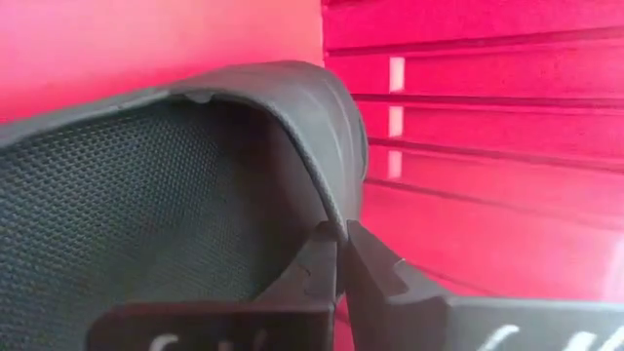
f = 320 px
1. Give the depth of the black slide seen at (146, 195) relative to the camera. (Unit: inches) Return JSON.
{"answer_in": 4.8}
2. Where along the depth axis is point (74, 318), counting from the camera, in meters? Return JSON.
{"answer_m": 0.112}
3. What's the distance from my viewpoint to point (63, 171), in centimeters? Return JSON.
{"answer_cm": 10.1}
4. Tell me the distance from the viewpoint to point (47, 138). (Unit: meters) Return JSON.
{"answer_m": 0.096}
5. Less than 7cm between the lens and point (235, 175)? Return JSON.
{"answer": false}
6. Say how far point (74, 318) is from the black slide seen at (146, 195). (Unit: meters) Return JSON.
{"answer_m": 0.049}
